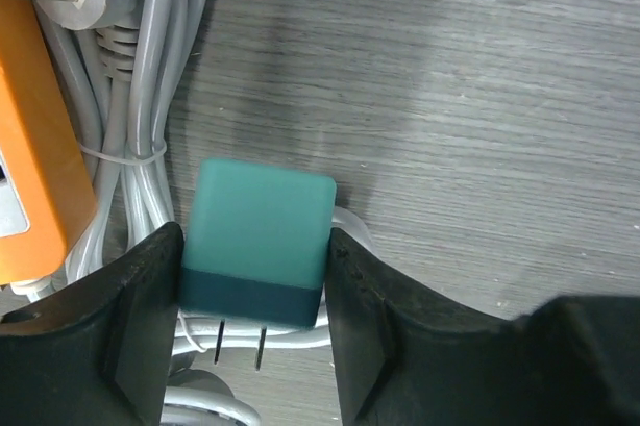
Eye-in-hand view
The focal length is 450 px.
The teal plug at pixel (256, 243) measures 3.9 centimetres across.
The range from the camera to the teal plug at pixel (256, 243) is 12.4 centimetres.
